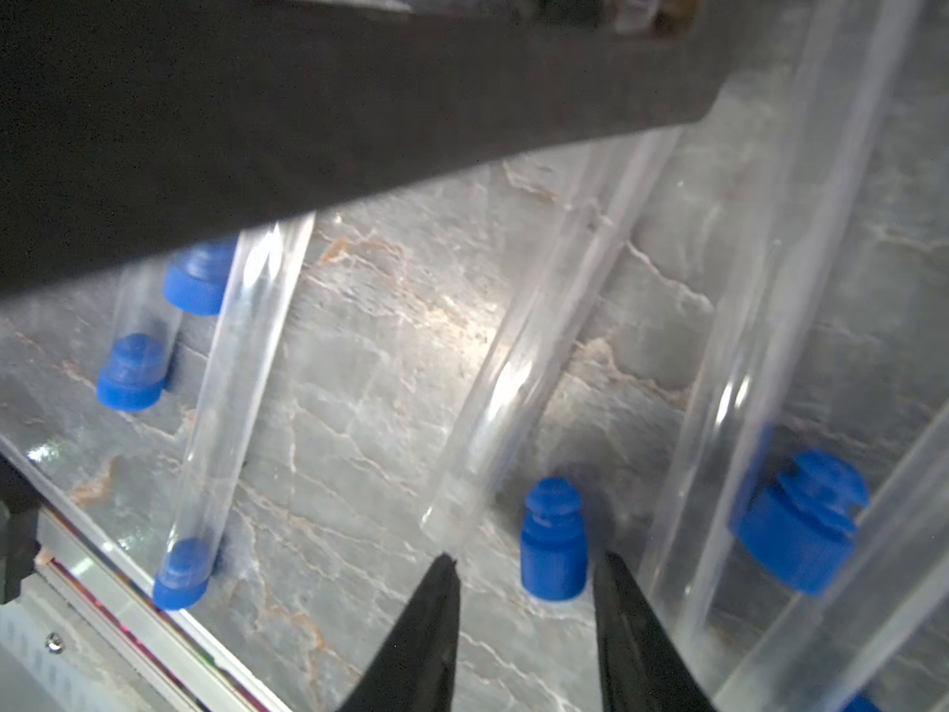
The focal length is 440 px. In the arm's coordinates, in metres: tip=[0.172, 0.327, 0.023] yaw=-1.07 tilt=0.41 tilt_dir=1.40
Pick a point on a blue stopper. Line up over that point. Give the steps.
Blue stopper: pixel (552, 534)
Where the gripper would land: (526, 584)
Offset right in the image ≈ 0.005 m
Offset up in the image ≈ 0.012 m
Image right, in the arm's axes = (cos(yaw), sin(yaw)) = (cos(-1.07), sin(-1.07)) = (0.480, -0.877)
Image up, in the arm's axes = (-sin(yaw), cos(yaw)) = (0.877, 0.480)
Move = offset right * image right + offset up * image up = 0.005 * (0.480, -0.877) + 0.012 * (0.877, 0.480) = (0.013, 0.001) m
Target = tip + move = (0.172, 0.327) + (0.013, 0.001) = (0.185, 0.328) m
Length of the move = sqrt(0.013^2 + 0.001^2) = 0.013 m
Lined up to begin with (within 0.02 m)? 0.013 < 0.02, so yes
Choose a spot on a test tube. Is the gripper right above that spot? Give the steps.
Test tube: pixel (618, 170)
Where the gripper would land: (526, 584)
Offset right in the image ≈ 0.014 m
Offset up in the image ≈ 0.080 m
Image right, in the arm's axes = (cos(yaw), sin(yaw)) = (cos(-1.07), sin(-1.07)) = (0.480, -0.877)
Image up, in the arm's axes = (-sin(yaw), cos(yaw)) = (0.877, 0.480)
Move = offset right * image right + offset up * image up = 0.014 * (0.480, -0.877) + 0.080 * (0.877, 0.480) = (0.077, 0.026) m
Target = tip + move = (0.172, 0.327) + (0.077, 0.026) = (0.249, 0.353) m
Length of the move = sqrt(0.077^2 + 0.026^2) = 0.081 m
Lined up (within 0.02 m)? 0.081 >= 0.02, so no
